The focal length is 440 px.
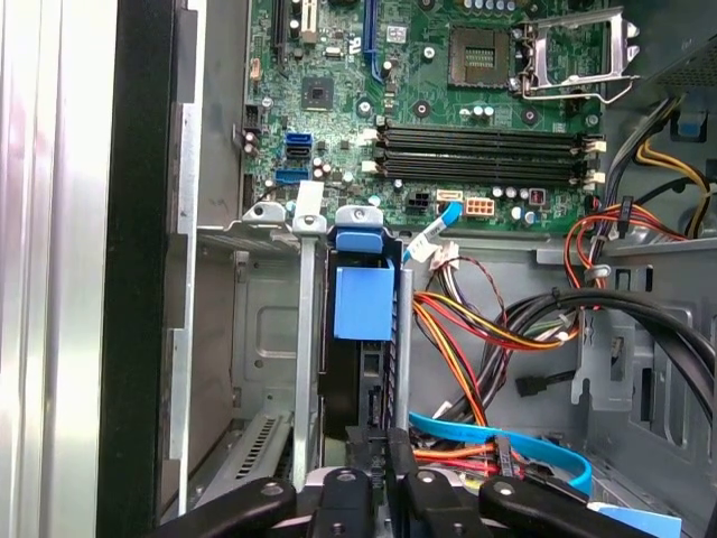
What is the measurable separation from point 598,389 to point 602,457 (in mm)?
62

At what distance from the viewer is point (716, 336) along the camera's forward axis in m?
0.200

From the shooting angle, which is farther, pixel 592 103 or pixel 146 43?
pixel 592 103

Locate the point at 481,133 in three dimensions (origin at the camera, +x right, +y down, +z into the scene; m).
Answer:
(0.083, -0.095, 0.298)

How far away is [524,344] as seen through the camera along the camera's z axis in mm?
244

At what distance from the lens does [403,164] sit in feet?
0.972

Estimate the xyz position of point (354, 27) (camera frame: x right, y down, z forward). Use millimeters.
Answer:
(-3, -170, 302)

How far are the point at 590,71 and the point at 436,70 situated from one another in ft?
0.353

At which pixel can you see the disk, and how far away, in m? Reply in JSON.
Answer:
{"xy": [356, 387], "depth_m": 0.165}

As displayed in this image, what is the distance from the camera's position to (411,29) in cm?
30.3

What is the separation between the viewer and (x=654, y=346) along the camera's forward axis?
1.006 feet

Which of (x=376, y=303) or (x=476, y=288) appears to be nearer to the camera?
(x=376, y=303)

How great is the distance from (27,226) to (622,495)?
0.422 m

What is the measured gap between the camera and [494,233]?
31.2cm

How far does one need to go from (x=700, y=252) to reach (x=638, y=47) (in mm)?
148

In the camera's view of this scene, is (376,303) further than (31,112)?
No

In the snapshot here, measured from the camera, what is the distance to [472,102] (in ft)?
0.996

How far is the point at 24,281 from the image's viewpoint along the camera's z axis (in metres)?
0.314
